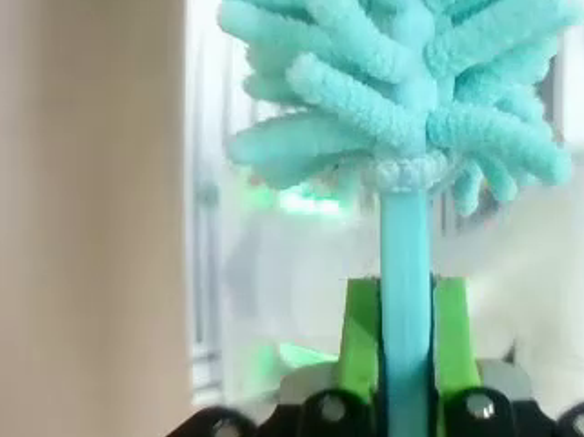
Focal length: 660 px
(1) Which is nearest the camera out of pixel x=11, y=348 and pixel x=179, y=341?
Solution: pixel x=11, y=348
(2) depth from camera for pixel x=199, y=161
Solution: 46 centimeters
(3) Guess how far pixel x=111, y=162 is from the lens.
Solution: 41 centimeters
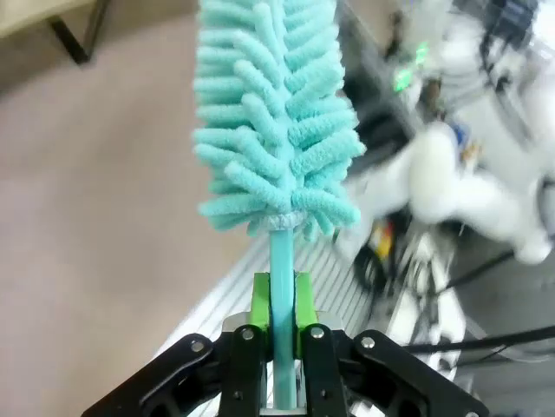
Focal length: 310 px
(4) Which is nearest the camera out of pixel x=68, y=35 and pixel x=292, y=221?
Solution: pixel x=292, y=221
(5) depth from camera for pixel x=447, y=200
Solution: 62 centimeters
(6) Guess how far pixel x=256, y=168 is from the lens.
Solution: 12 centimeters
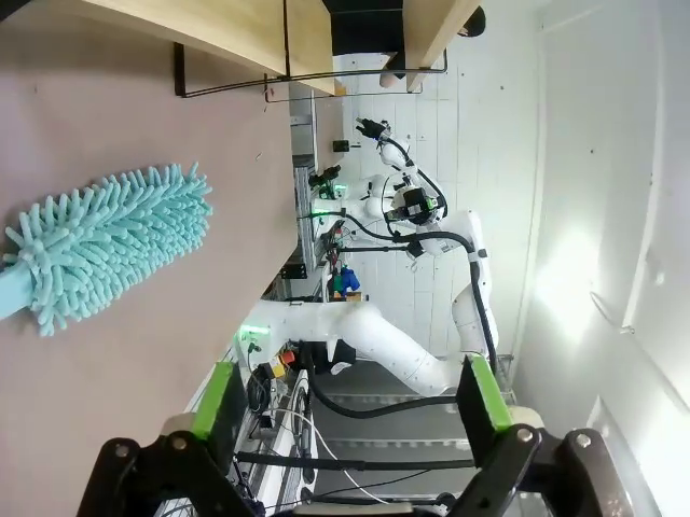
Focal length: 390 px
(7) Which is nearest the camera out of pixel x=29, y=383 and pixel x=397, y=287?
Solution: pixel x=29, y=383
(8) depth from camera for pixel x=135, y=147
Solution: 45 centimeters
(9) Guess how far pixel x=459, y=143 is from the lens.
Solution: 342 centimeters
